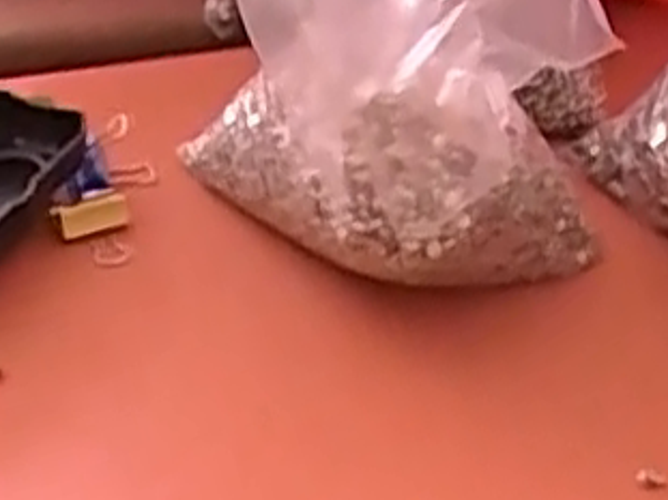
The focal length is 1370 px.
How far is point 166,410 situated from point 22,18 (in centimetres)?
26.8

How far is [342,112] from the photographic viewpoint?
0.472m

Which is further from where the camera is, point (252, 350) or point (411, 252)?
point (252, 350)

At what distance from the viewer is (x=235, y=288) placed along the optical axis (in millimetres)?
534

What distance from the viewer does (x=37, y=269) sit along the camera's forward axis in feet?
1.708

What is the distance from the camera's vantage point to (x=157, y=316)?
523mm

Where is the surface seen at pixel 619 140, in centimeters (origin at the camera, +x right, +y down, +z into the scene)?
(11.8, -4.5, 56.0)

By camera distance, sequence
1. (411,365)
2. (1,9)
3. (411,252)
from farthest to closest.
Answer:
(1,9) → (411,365) → (411,252)

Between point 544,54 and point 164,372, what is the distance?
18.1cm

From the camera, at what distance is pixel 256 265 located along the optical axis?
0.541 metres

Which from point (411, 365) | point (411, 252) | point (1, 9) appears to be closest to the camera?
point (411, 252)

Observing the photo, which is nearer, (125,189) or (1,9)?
(125,189)

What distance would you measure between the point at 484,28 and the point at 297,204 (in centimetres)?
9.8

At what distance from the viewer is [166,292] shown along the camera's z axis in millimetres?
529

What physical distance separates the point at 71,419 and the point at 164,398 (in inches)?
1.31

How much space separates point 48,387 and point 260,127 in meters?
0.124

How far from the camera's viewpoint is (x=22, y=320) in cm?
50.1

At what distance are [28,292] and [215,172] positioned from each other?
91mm

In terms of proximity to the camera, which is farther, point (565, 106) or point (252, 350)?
point (565, 106)

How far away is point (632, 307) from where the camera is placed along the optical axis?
50.5cm

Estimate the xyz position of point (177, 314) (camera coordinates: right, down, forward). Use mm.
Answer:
(-59, 25, 525)

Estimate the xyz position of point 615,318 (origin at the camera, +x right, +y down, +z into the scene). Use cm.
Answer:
(10.4, 2.5, 50.2)

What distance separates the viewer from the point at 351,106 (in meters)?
0.473
